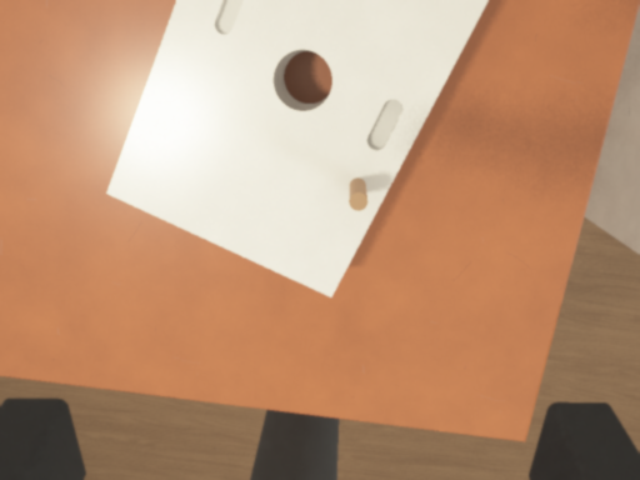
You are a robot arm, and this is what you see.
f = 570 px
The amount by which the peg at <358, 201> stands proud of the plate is 34 mm.
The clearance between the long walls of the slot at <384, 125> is 10 mm.
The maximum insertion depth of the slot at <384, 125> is 6 mm.
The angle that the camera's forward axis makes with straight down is 18°.
